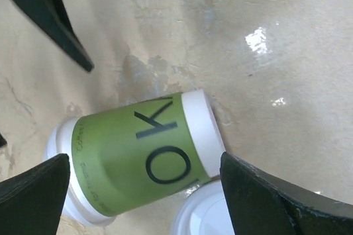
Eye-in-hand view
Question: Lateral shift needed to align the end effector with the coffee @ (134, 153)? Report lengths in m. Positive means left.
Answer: +0.006

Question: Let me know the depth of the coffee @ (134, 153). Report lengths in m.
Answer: 0.166

